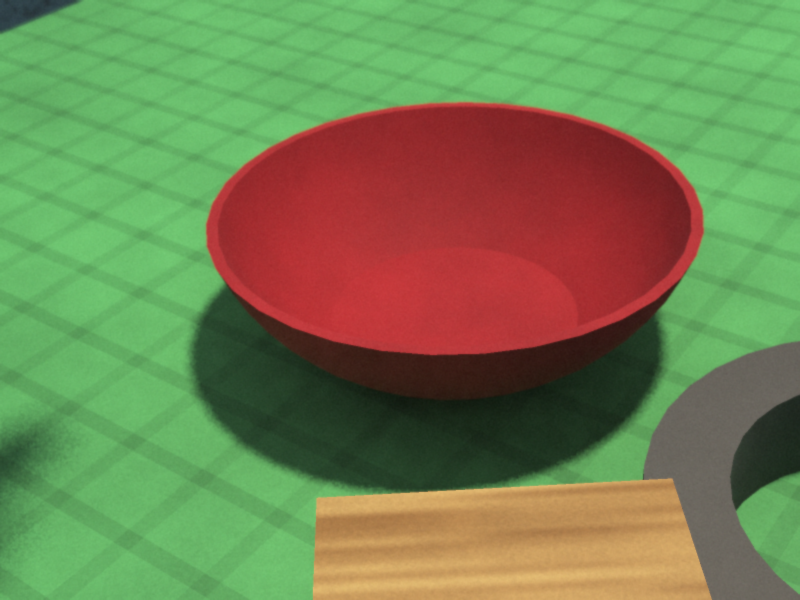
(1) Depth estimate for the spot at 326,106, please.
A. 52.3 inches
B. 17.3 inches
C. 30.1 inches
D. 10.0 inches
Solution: B
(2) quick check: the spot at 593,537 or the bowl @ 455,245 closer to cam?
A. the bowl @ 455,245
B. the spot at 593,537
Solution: B
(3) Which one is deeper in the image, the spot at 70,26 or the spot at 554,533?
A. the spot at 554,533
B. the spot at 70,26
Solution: B
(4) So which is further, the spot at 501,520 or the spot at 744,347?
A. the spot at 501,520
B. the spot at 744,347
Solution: B
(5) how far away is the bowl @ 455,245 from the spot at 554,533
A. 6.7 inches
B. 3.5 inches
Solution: A
